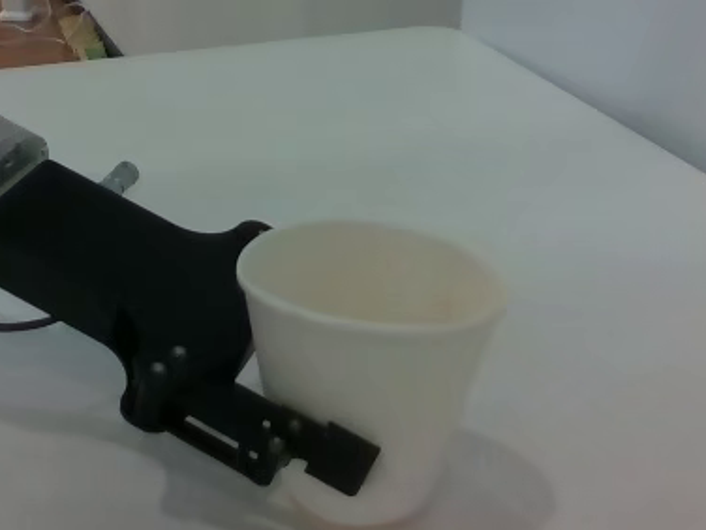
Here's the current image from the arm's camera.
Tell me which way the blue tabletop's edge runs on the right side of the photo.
The tabletop is white rather than blue, and its right edge runs diagonally down toward the right.
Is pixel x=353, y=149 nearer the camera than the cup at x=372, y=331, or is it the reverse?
the cup at x=372, y=331
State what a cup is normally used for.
A cup is normally used for holding drinks.
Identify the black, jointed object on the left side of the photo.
It is a robotic gripper.
